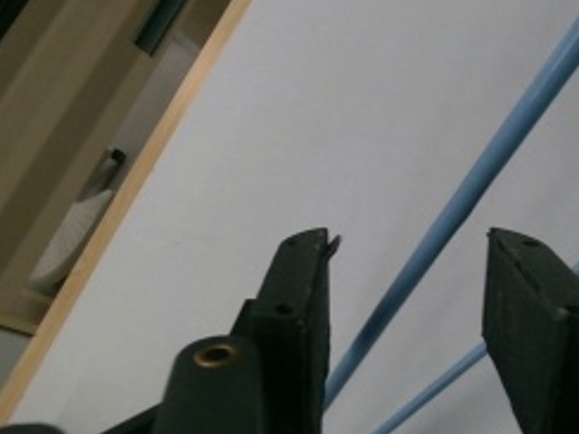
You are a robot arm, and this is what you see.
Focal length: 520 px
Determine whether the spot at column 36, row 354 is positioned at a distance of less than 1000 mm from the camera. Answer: yes
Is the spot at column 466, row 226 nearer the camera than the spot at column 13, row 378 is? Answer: yes
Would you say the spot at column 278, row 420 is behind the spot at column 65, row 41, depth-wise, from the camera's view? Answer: no
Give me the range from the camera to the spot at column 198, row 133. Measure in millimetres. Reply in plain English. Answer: It's 423 mm away.
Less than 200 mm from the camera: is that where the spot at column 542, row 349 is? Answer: yes
